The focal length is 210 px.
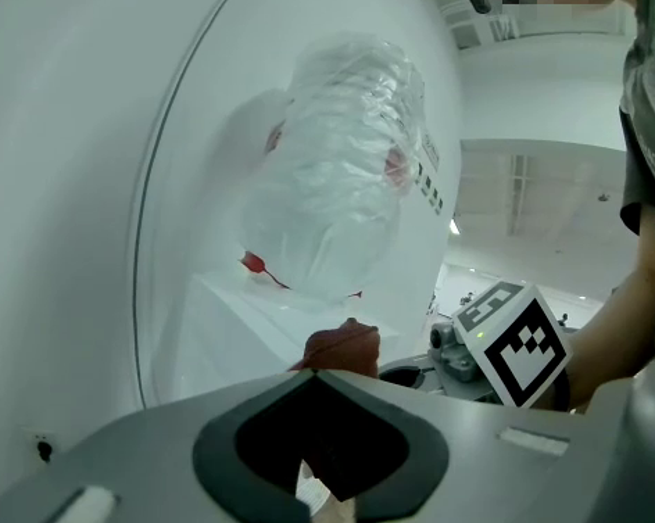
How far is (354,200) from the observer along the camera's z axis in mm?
245

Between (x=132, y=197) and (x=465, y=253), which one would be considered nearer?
(x=132, y=197)

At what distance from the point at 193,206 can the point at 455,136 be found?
163.0 centimetres

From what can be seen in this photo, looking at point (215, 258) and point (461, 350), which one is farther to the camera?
point (215, 258)

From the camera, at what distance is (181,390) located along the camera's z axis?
0.282m

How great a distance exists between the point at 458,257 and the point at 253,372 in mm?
6275

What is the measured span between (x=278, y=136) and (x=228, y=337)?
0.268m

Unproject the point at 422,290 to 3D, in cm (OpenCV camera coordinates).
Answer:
(57.8, 17.3, 121.4)

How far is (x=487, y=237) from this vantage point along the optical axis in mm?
4753

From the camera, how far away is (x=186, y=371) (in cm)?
27.3

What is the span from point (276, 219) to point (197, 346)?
0.211 meters

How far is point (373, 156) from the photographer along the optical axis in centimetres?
24.9

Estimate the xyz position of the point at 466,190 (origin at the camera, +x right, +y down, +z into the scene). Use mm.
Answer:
(2666, -1362, 3548)

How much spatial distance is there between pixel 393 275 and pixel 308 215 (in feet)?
2.385

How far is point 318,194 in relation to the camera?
23.5 cm

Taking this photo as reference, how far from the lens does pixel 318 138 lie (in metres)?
0.236

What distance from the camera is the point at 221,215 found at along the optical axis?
352 millimetres

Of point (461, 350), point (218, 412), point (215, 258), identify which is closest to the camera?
point (218, 412)

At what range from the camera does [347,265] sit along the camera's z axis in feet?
0.881

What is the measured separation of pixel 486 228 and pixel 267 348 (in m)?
5.838

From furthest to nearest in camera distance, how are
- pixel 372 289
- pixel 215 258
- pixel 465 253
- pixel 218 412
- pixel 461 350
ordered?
pixel 465 253 > pixel 372 289 > pixel 215 258 > pixel 461 350 > pixel 218 412

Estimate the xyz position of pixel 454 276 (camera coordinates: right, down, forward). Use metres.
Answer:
(3.866, 0.439, 5.891)

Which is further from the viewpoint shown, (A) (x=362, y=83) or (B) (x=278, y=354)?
(A) (x=362, y=83)
